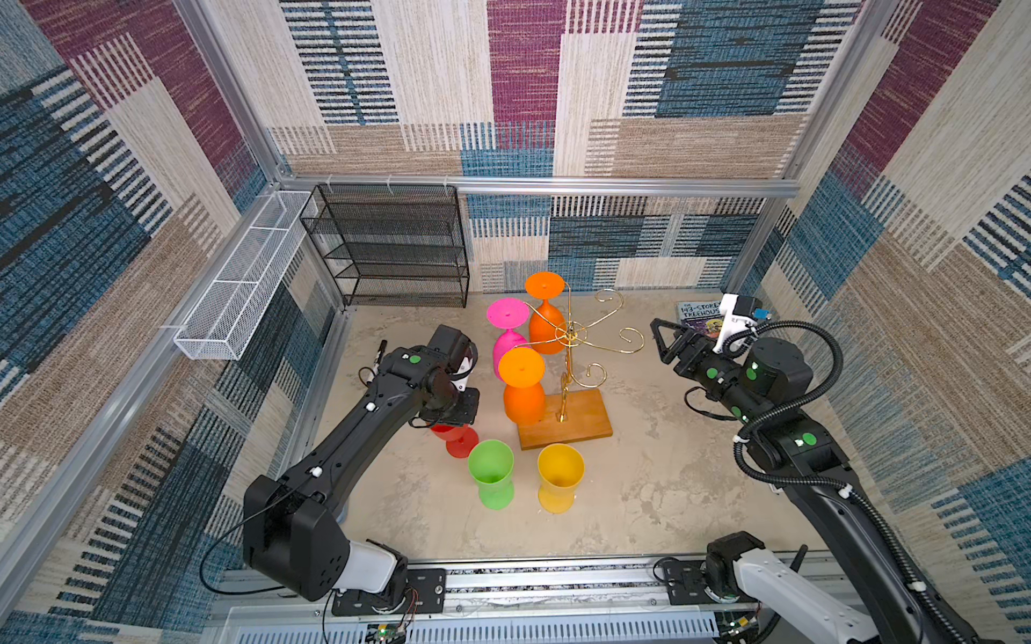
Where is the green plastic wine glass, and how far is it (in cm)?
(491, 462), 79.3 cm
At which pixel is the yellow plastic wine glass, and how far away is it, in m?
(561, 466), 0.792 m
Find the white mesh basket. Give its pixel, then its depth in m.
(222, 321), 0.720 m
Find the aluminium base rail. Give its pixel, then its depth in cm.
(483, 603), 73.9 cm
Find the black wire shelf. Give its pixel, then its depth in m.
(385, 246), 1.125 m
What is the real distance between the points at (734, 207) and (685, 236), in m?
0.13
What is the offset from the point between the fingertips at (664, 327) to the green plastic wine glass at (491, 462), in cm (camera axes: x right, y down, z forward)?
-29.9, 26.1, 10.6
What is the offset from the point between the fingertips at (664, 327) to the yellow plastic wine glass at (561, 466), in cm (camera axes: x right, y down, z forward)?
-16.3, 27.0, 10.5
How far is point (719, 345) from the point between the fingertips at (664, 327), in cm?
11.1
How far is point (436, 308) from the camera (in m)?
1.21
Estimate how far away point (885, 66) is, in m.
0.73
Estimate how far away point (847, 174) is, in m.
0.82
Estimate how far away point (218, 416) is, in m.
0.77
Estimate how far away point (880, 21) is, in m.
0.72
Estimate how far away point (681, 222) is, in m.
1.10
